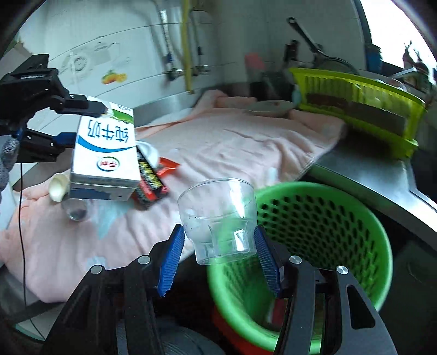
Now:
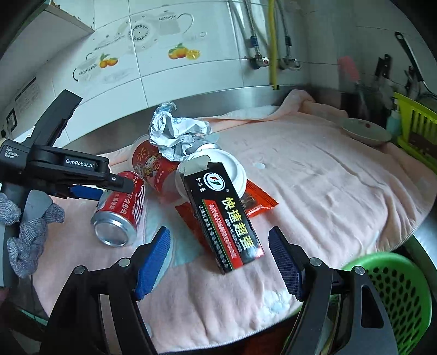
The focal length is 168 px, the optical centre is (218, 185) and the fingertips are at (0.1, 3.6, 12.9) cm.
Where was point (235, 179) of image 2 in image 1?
[149, 155]
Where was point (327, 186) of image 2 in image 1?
[222, 149]
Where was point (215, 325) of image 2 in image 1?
[145, 243]
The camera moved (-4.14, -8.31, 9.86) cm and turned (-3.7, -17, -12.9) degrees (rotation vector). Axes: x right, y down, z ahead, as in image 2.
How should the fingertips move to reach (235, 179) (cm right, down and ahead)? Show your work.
Same point in image 1: (149, 155)
Lens distortion: too large to triangulate
Depth: about 20.0 cm
Right of the camera = (x - centre x) * depth / focal length = (235 - 218) * 20.0 / 168 = 2.0 cm
Down from the camera = (y - centre y) * depth / focal length = (179 - 185) * 20.0 / 168 = -0.7 cm
From the fingertips = (right, down, depth) - fingertips = (2.0, -0.7, 20.0) - (0.1, 3.6, 12.9) = (1.9, -4.3, 7.1) cm
Is that point where the fingertips would close? no
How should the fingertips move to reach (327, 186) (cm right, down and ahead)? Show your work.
Same point in image 1: (222, 149)
Lens distortion: too large to triangulate
Depth: about 22.1 cm
Right of the camera: about 16.9 cm
Down from the camera: about 0.1 cm
From the fingertips = (right, down, depth) - fingertips = (16.9, 0.1, 22.1) - (0.1, 3.6, 12.9) = (16.8, -3.5, 9.2) cm
Is that point where the fingertips would close? no
